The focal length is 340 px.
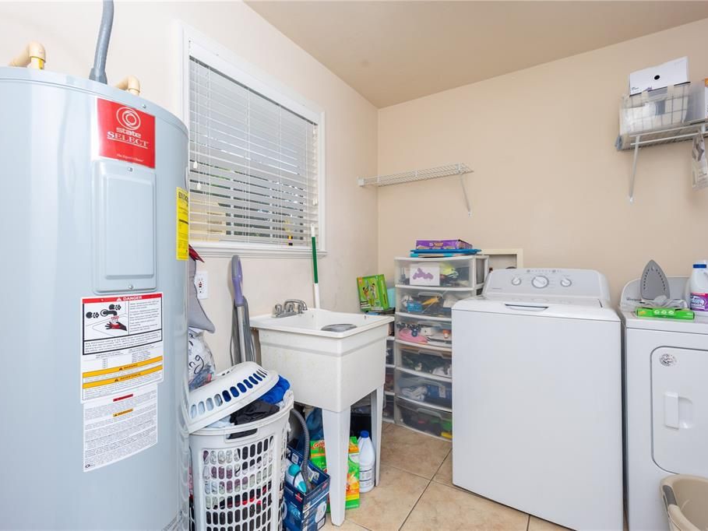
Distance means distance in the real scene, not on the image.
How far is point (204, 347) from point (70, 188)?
29.5 inches

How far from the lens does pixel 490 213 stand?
96.8 inches

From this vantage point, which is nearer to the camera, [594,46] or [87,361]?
[87,361]

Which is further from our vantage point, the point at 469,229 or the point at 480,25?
the point at 469,229

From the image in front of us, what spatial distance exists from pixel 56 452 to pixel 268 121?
1.68 meters

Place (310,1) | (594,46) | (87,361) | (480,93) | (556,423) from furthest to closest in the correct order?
(480,93) > (594,46) > (310,1) > (556,423) > (87,361)

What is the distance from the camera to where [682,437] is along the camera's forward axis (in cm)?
124

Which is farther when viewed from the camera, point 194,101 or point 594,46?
point 594,46

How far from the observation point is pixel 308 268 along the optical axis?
2.15 metres

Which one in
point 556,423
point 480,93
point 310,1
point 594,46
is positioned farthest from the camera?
point 480,93

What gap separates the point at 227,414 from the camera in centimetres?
112

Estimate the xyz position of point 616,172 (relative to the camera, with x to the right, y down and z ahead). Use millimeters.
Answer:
(1596, -566, 2060)

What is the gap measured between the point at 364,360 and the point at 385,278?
136cm

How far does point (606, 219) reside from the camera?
82.2 inches

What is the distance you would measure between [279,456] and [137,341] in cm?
74

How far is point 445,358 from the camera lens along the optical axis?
2223 millimetres

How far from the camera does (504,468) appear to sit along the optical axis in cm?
157

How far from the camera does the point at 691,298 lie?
145cm

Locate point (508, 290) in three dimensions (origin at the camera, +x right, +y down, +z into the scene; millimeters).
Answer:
(908, 143, 1989)

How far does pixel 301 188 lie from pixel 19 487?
1751 millimetres

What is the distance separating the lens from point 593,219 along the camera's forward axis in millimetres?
2125

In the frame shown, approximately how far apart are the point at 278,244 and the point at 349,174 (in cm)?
94

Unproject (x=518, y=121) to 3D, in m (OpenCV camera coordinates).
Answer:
(1.14, -1.00, 2.35)
